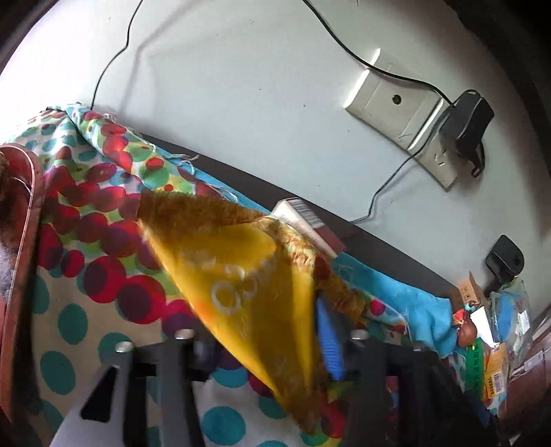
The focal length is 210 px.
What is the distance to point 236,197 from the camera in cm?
18.5

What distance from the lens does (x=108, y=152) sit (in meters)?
0.15

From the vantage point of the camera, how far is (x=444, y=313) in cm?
17.2

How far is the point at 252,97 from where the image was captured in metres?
0.19

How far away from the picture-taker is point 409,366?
54mm

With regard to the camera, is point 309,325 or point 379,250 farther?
point 379,250

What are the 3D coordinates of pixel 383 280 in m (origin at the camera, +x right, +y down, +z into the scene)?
(0.118, 0.046, 0.200)

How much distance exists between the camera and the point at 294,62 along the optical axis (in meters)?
0.16

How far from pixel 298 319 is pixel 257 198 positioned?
0.511 ft

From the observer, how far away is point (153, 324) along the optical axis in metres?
0.10

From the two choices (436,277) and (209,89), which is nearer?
(209,89)

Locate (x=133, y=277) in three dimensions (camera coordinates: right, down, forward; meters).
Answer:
(-0.088, 0.026, 0.113)

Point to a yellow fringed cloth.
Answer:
[240, 275]

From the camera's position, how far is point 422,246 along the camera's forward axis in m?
0.27

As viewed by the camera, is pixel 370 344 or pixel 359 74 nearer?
pixel 370 344

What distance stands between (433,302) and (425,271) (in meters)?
0.13

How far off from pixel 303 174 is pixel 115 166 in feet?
0.69

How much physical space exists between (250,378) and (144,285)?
0.09 meters
